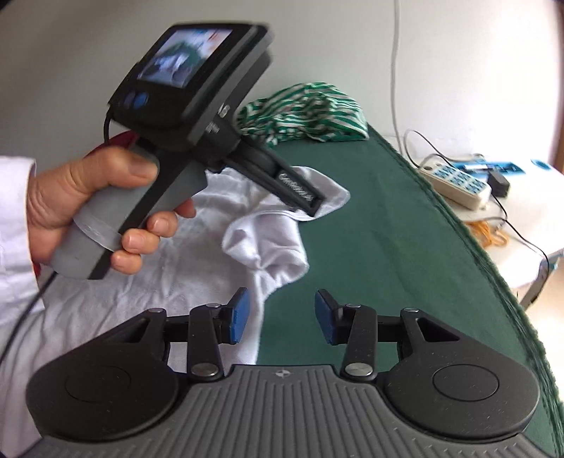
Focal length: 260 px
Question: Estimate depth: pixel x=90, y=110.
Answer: 578 millimetres

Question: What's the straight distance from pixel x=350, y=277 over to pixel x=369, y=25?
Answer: 627 millimetres

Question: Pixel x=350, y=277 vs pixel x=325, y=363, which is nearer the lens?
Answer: pixel x=325, y=363

